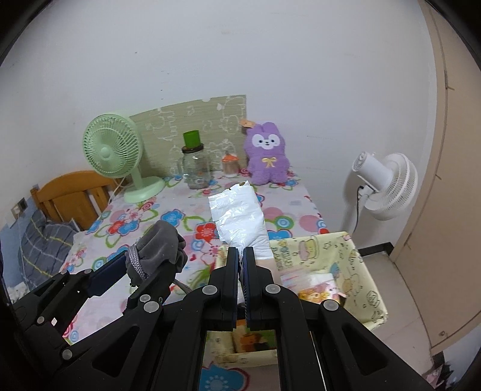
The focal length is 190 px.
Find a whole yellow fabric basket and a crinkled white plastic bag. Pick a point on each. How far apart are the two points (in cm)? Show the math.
Whole yellow fabric basket: pixel (355, 256), depth ~ 20.8 cm
Crinkled white plastic bag: pixel (240, 213), depth ~ 13.4 cm
Difference in the image plane ~ 16.7 cm
Depth difference = 20.8 - 13.4 = 7.4 cm
Total distance = sqrt(difference in the image plane**2 + depth difference**2) = sqrt(16.7**2 + 7.4**2) = 18.3 cm
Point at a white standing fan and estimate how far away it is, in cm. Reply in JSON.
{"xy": [388, 183], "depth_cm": 52.0}
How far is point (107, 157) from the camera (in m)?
0.429
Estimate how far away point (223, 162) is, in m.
0.621
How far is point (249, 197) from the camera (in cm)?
13.8
